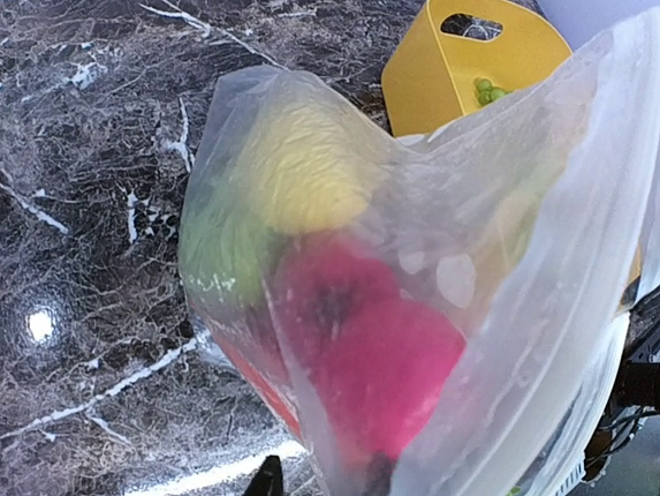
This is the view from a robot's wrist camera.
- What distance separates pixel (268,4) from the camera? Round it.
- 14 in
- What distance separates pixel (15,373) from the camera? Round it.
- 9 in
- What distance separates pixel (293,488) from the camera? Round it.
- 11 in
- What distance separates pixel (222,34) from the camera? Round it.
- 13 in
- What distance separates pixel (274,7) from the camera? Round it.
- 14 in
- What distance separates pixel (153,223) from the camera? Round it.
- 11 in
